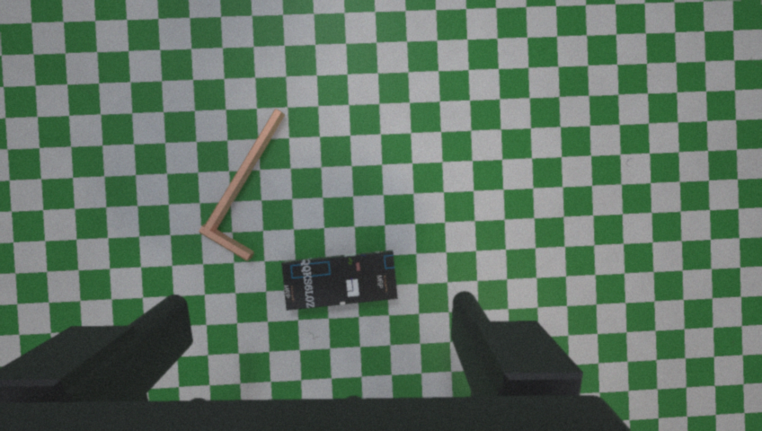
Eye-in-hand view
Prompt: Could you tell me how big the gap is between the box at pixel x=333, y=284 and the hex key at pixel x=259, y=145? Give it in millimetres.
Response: About 17mm

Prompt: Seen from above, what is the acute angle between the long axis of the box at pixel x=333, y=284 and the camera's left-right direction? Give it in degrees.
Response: About 6 deg

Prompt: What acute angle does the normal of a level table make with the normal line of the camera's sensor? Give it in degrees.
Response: About 2 deg

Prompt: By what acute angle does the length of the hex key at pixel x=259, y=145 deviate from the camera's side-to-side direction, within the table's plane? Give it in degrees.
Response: About 59 deg

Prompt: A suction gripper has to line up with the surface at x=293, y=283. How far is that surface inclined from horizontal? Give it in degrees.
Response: About 0 deg

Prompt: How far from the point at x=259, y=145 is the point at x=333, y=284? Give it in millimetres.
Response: About 86mm

